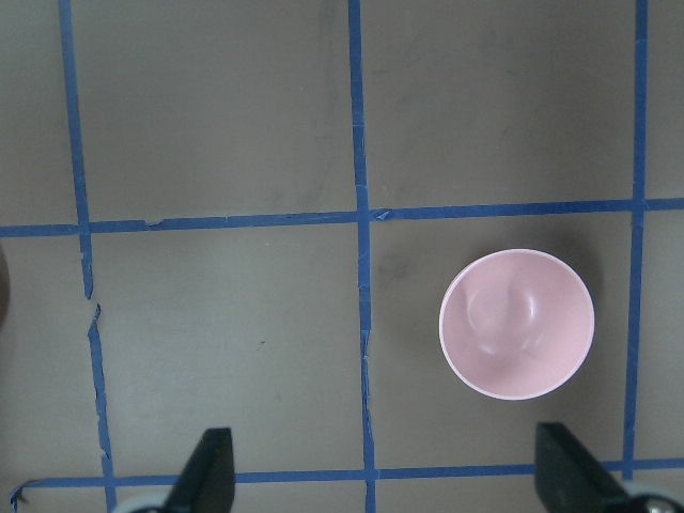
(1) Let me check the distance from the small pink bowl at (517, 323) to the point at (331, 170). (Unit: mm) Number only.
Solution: 210
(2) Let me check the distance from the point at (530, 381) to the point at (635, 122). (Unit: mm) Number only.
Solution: 233
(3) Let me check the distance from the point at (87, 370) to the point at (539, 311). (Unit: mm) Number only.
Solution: 404
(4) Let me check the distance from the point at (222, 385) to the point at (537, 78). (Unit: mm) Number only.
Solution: 379
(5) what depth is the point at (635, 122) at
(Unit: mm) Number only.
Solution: 414
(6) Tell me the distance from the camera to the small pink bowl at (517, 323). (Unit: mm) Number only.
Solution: 435
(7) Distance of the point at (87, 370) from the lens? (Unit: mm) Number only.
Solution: 447
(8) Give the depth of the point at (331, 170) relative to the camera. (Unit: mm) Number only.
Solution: 423
